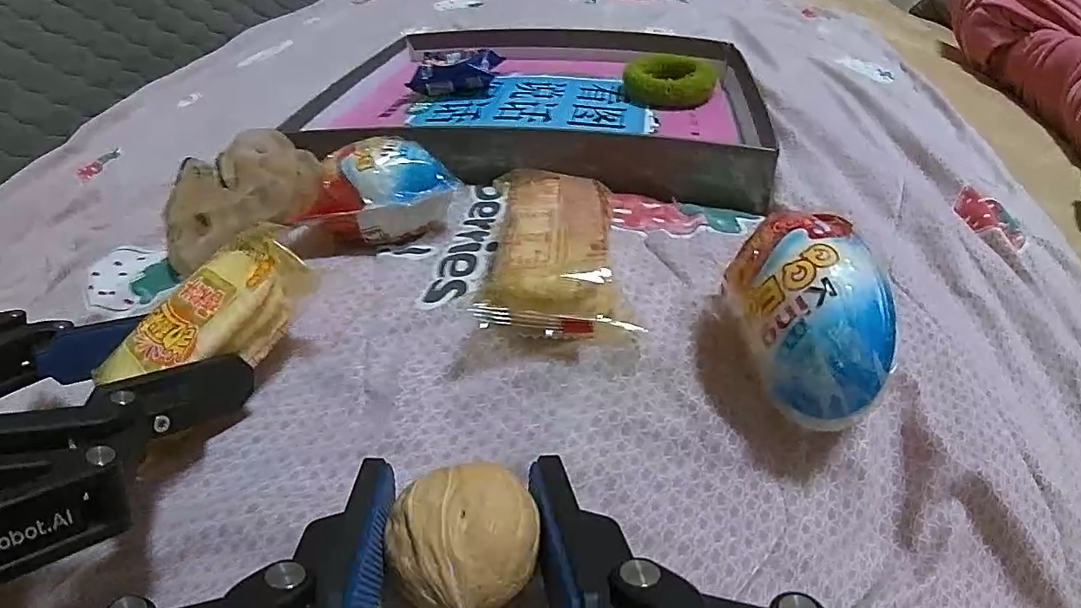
- how wide would u say the snack packet at (x=384, y=192) is
Tell me briefly.
- The snack packet at (x=384, y=192) measures 62mm across.
- Is the biscuit packet at (x=548, y=283) or is the snack packet at (x=384, y=192) the farther one from the camera? Answer in a sentence.
- In this photo, of the biscuit packet at (x=548, y=283) and the snack packet at (x=384, y=192), the more distant one is the snack packet.
